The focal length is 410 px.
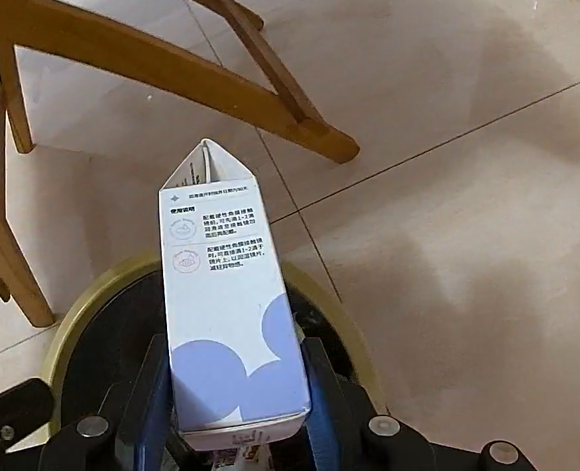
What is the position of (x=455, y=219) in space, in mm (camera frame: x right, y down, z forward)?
(238, -24, 554)

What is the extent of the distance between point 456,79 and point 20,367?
86.3cm

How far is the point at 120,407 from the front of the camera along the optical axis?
0.083 meters

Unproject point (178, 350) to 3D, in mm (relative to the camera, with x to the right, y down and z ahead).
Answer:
(-31, 33, 110)

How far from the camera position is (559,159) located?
567 mm

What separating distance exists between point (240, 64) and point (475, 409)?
681mm

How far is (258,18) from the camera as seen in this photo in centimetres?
73.1

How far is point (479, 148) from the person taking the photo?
23.16 inches

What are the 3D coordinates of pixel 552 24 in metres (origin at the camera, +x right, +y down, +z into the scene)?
(0.600, -0.463, 0.680)

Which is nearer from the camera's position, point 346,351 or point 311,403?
point 311,403

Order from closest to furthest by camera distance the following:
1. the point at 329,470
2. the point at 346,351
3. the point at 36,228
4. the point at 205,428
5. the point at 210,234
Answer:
the point at 329,470
the point at 205,428
the point at 210,234
the point at 346,351
the point at 36,228

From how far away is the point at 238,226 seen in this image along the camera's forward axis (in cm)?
14.0

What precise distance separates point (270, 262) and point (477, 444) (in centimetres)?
48.7

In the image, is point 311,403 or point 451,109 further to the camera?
point 451,109

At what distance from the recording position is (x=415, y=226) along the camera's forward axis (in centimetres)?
55.5

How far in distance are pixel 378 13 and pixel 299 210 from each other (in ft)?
1.510

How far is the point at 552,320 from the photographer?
0.489 m

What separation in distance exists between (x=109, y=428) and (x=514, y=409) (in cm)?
55.2

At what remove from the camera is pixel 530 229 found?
1.763 ft

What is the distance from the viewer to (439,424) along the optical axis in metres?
0.466

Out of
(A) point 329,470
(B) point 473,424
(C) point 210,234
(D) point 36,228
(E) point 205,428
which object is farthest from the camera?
(D) point 36,228

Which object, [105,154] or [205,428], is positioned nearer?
[205,428]

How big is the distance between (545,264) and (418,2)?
1.859 ft
